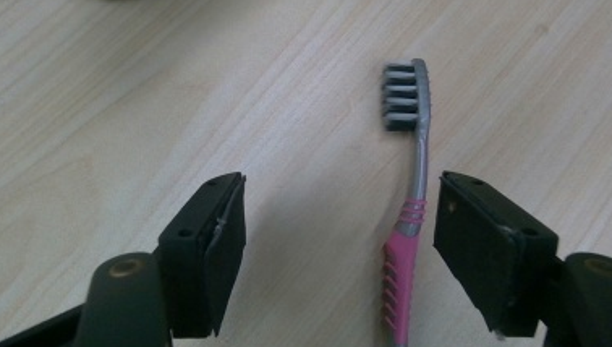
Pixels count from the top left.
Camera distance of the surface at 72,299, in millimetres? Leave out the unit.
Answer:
128
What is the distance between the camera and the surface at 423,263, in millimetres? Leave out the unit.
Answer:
137
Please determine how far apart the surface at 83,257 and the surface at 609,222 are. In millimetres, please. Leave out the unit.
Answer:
211
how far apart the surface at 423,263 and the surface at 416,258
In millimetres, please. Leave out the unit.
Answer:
3
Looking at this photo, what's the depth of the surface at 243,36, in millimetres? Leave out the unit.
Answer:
147
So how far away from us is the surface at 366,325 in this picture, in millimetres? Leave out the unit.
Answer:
133
